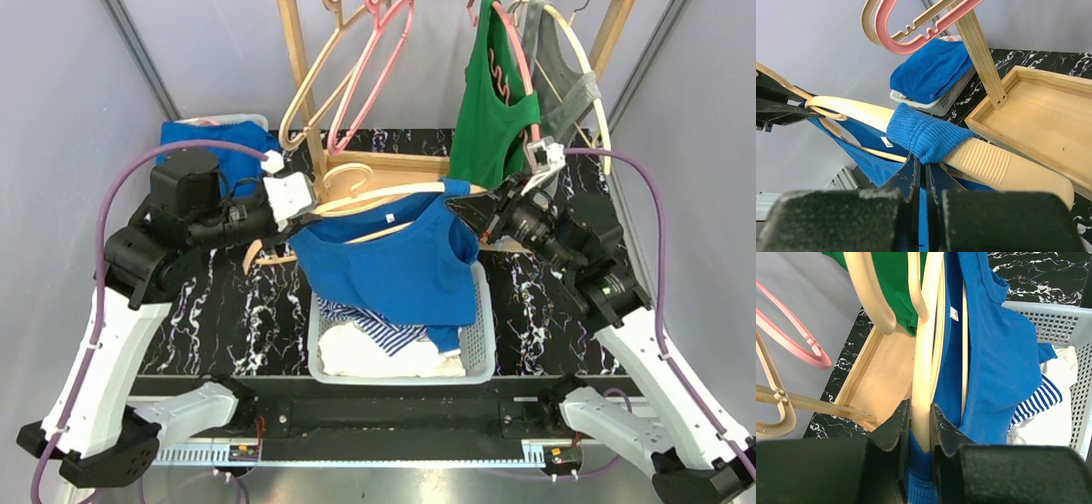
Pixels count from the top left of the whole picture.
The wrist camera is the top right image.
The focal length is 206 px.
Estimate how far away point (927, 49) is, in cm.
80.1
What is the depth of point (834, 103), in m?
0.19
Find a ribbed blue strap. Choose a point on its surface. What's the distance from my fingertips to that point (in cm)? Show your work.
Where the fingertips would meet: at (923, 155), depth ≈ 14.9 cm
Ribbed blue strap: at (924, 133), depth ≈ 11.4 cm
Forward = object depth - fingertip depth = 11.4 - 14.9 = -3.5 cm
Right of the fingertips ≈ 0.1 cm
Down from the fingertips ≈ -1.6 cm
Total distance = √(forward² + right² + down²) = √((-3.5)² + 0.1² + (-1.6)²) = 3.8 cm
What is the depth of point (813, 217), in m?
0.03
